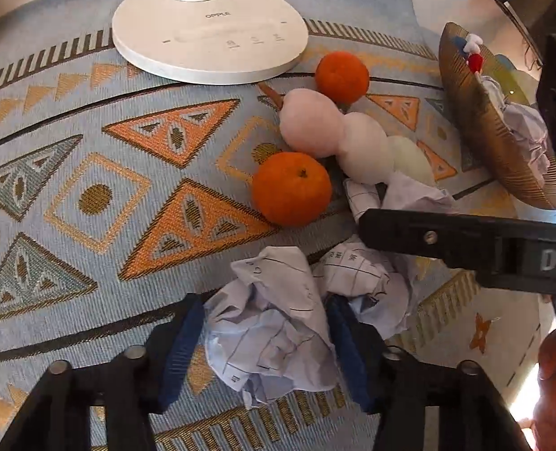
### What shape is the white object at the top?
The white object at the top is round, like a disc.

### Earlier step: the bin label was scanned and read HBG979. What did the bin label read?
The bin label read HBG979.

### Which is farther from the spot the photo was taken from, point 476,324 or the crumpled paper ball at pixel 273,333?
Probably point 476,324.

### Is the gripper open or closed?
It is open.

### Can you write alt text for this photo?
A robot gripper reaches over crumpled paper and small orange objects on a geometric patterned cloth.

